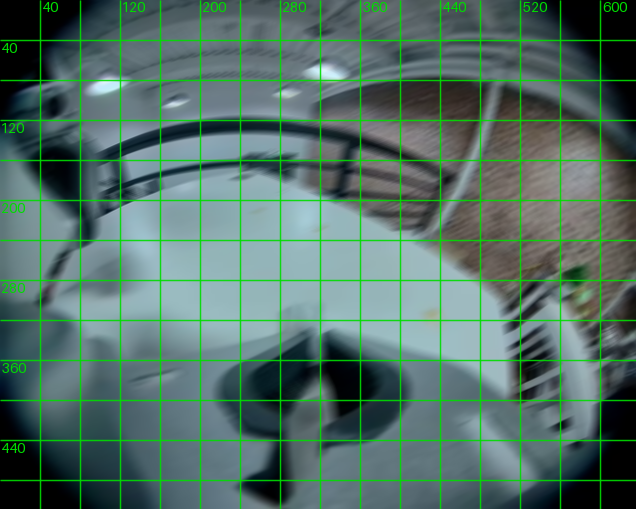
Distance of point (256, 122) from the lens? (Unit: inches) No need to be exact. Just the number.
22
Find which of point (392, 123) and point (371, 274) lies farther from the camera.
point (392, 123)
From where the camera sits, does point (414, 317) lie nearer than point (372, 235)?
Yes
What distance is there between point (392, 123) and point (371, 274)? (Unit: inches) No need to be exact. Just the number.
122
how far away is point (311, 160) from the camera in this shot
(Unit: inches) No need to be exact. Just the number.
198
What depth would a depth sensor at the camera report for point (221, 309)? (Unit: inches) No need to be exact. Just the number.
4
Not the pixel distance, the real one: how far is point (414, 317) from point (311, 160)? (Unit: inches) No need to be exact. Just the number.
239
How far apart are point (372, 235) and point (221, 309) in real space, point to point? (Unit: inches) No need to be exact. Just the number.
9
